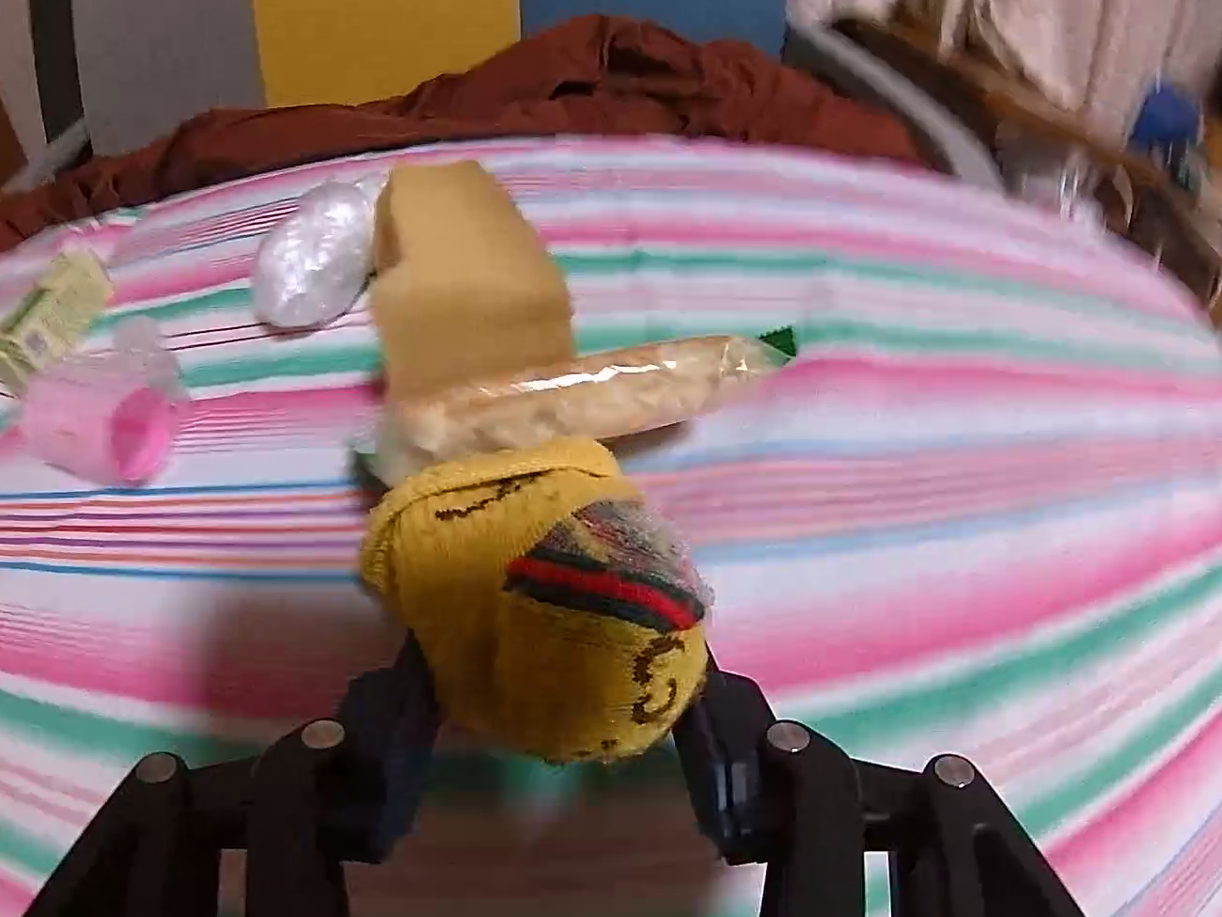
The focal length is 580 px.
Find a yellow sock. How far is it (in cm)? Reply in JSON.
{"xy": [553, 609], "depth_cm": 8.4}
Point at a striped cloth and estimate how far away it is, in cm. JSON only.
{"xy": [1007, 525], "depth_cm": 14.8}
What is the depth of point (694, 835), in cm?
10.8
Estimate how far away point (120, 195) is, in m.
0.299
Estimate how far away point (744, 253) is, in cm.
22.2
